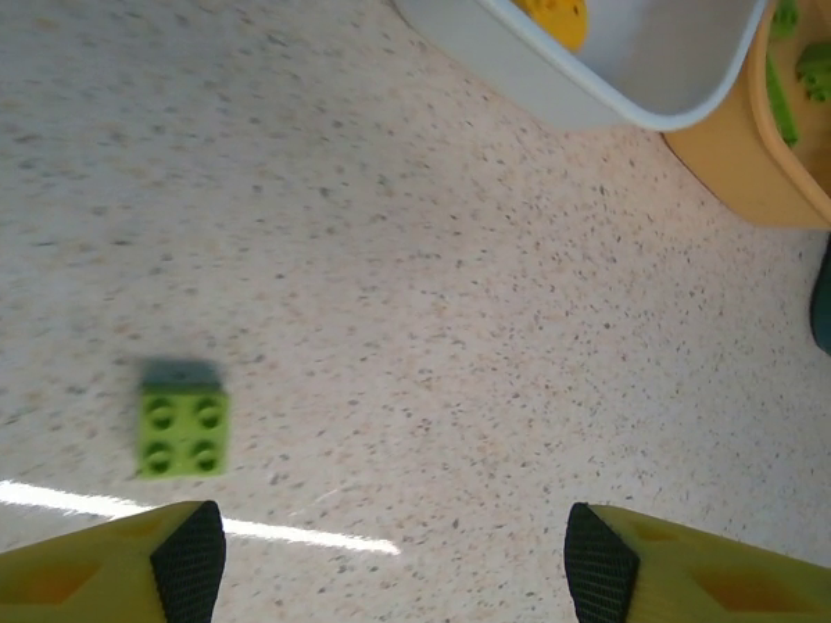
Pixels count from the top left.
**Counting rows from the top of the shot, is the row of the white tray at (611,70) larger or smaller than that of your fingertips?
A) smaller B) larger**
A) smaller

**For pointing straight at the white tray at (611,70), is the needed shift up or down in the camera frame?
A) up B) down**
A) up

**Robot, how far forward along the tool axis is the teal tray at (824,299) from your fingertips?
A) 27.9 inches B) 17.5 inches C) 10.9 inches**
C) 10.9 inches

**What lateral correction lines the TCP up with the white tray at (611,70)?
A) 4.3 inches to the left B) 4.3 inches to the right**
B) 4.3 inches to the right

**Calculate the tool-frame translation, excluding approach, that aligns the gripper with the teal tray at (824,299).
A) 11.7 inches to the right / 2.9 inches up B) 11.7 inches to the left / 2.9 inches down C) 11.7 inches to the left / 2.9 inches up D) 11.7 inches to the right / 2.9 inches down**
D) 11.7 inches to the right / 2.9 inches down

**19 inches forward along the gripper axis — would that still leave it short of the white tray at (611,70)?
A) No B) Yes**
A) No

